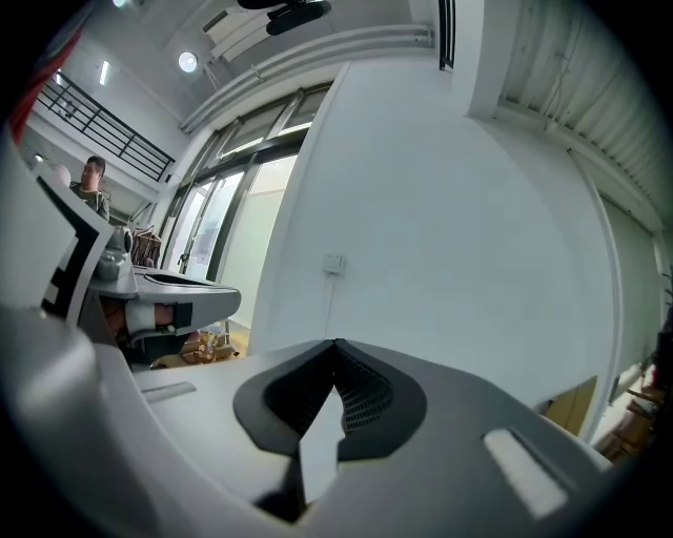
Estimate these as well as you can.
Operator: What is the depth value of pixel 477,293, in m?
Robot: 0.473 m
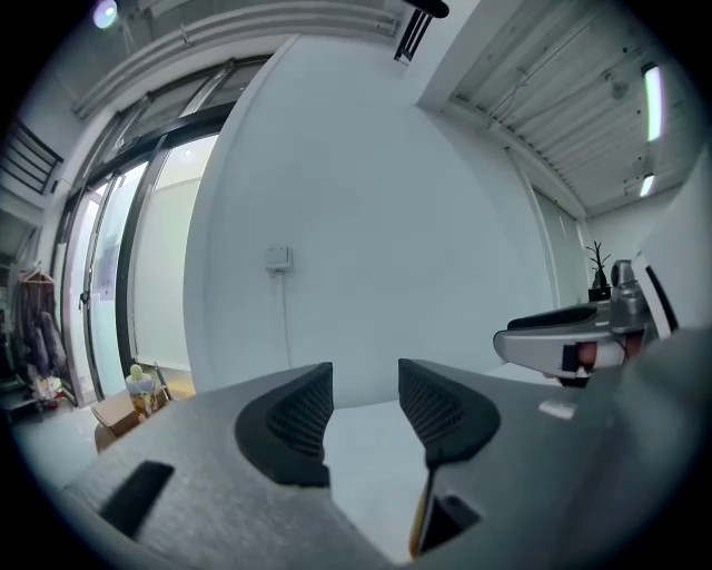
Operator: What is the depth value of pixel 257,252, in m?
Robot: 0.524 m
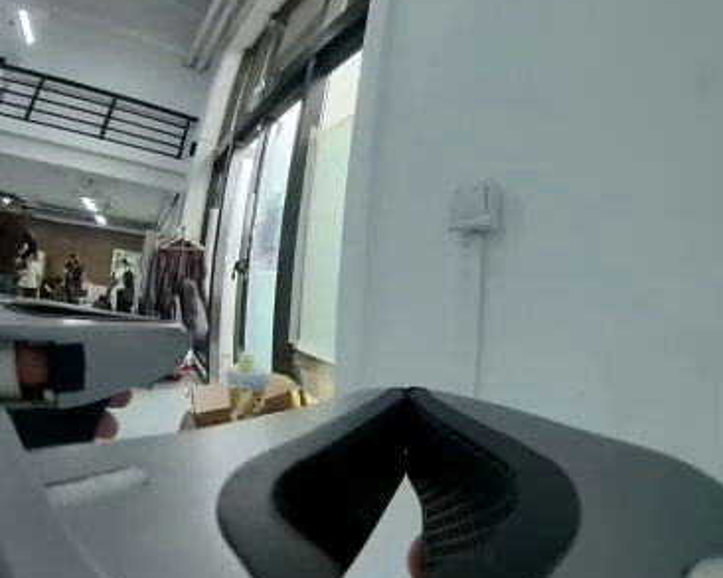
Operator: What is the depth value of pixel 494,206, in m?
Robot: 0.437 m
